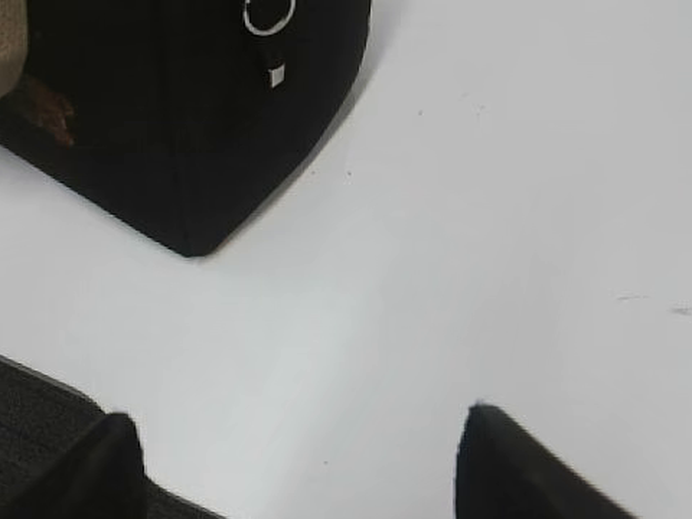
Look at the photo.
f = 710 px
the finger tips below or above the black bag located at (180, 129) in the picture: below
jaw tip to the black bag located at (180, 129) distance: 23 cm
